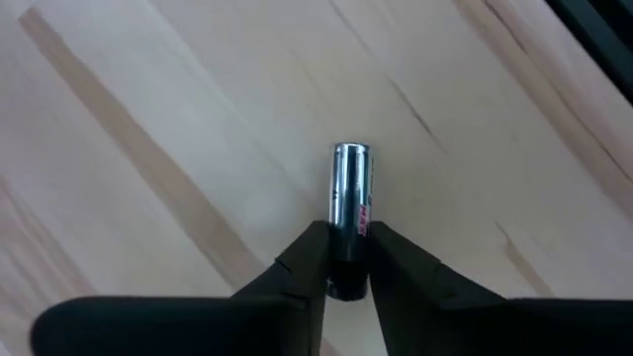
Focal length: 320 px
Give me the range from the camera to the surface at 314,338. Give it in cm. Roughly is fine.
It's about 7 cm away.

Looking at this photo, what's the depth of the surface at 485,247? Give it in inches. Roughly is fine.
4 in from the camera.

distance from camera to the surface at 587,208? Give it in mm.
Roughly 96 mm.

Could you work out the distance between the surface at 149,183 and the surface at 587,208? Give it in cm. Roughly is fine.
About 14 cm.

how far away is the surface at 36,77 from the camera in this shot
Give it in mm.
Approximately 112 mm.

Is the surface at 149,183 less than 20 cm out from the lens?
yes

